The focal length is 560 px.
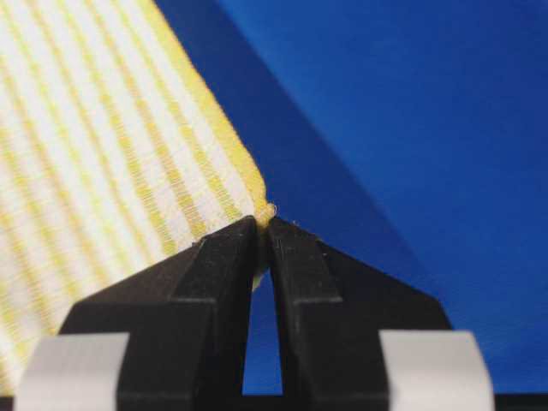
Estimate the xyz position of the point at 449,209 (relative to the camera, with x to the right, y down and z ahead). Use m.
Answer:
(0.074, -0.002, 0.231)

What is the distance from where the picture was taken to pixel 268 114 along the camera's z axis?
0.821 feet

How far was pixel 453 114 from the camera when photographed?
0.826 ft

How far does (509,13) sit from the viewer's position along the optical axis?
0.273 metres

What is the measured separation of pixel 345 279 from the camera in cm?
9.9

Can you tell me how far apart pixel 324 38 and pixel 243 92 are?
4.9 cm

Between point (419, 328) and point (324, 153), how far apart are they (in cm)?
16.8

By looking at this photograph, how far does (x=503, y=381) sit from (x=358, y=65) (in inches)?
5.92

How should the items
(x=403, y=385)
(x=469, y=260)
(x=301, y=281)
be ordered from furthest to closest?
1. (x=469, y=260)
2. (x=301, y=281)
3. (x=403, y=385)

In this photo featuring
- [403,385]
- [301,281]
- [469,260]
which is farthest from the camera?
[469,260]

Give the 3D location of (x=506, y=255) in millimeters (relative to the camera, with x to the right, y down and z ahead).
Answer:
(94, 17, 222)

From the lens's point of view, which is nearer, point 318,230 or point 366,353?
point 366,353

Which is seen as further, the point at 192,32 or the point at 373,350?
the point at 192,32

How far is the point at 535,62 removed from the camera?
0.859ft

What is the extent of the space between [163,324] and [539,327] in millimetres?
178

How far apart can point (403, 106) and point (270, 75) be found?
0.207 feet

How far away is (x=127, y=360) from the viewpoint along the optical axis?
78mm

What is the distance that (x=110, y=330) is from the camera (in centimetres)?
8.0

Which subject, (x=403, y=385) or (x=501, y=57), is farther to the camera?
(x=501, y=57)

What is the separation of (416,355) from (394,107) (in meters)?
0.193

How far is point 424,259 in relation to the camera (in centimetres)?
22.2

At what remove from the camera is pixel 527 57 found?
26.3 cm

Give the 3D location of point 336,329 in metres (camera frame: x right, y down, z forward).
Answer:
(0.009, 0.017, 0.080)
